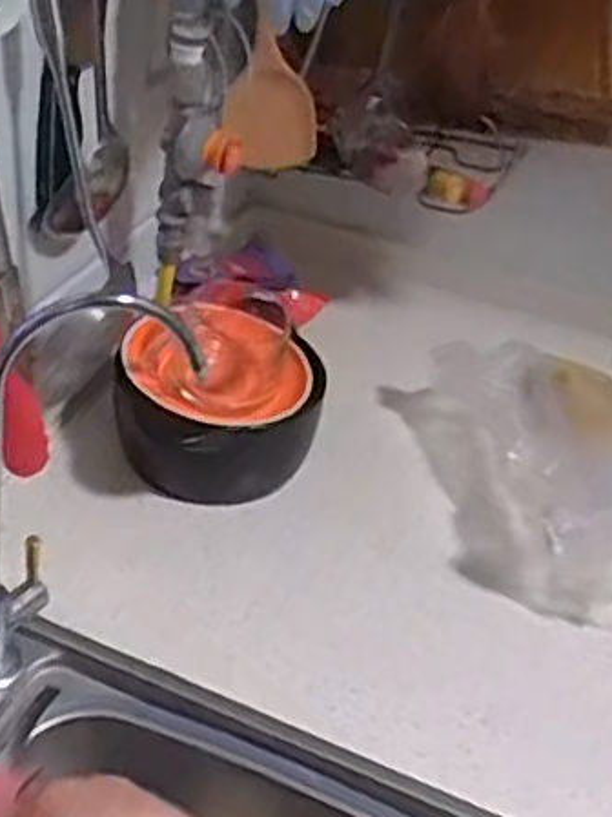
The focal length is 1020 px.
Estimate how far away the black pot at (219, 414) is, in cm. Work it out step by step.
Edges: (112, 399), (324, 399)
Actual size ≈ 18.0 cm
Size in pixels = 324 − 112 = 212 px
Depth = focal length × actual size / size in pixels = 1020 × 18.0 / 212 = 86.6 cm
